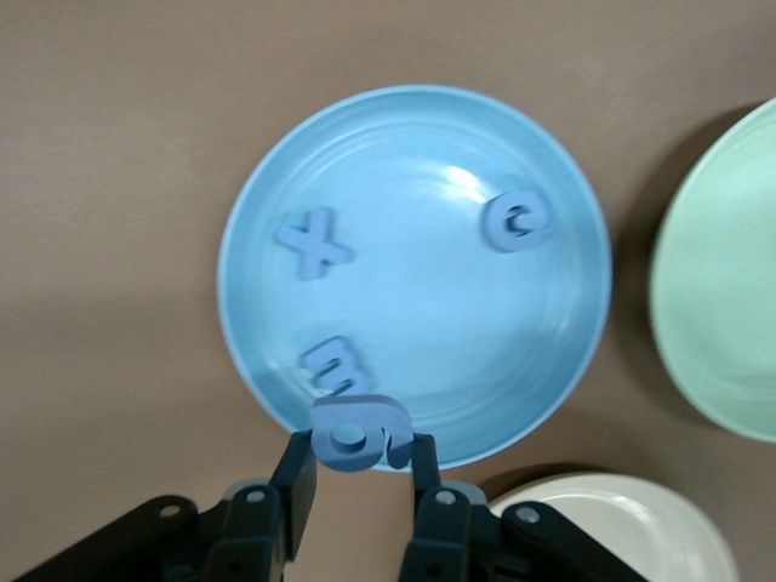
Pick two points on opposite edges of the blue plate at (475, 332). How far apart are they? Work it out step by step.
Real size ≈ 19.3 cm
Edges: (228, 224), (605, 315)
Size in the image = √((605 − 228)² + (315 − 224)²) = 388 px
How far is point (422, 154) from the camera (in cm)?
24.1
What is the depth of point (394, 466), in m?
0.151
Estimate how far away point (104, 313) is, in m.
0.254
